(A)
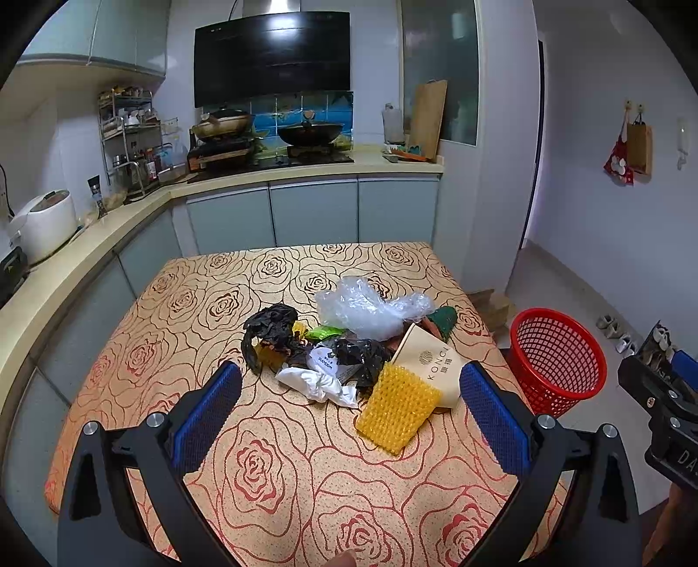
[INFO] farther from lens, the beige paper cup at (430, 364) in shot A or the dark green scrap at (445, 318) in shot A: The dark green scrap.
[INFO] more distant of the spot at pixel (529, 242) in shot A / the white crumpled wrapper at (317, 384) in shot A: The spot at pixel (529, 242) in shot A.
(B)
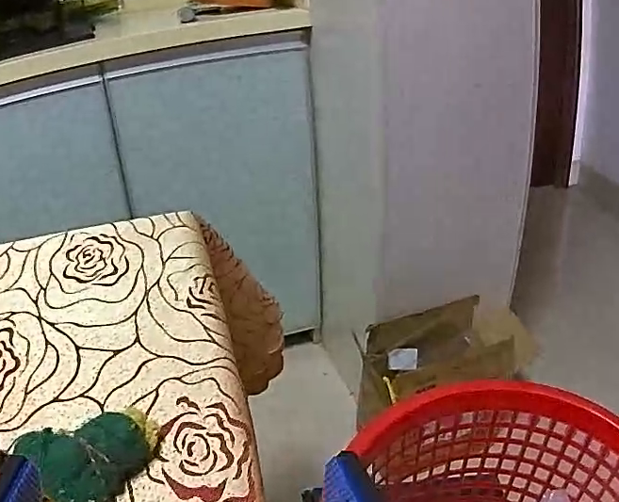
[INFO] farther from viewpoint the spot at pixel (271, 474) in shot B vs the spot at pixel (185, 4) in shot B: The spot at pixel (185, 4) in shot B.
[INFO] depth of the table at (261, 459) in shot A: 22.3 cm.
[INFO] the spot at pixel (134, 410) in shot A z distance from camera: 24.4 cm.
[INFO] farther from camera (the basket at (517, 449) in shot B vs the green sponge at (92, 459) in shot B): The basket.
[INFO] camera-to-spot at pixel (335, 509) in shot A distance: 18.3 cm.
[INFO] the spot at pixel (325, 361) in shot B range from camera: 136.0 cm.
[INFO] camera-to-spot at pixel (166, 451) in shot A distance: 5.4 cm.
